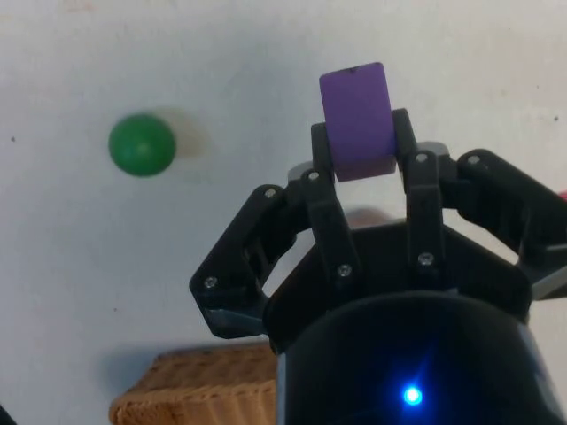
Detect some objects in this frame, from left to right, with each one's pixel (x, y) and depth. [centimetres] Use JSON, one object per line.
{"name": "green ball", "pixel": [143, 144], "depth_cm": 34.9}
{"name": "brown wicker basket", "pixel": [235, 386], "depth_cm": 47.1}

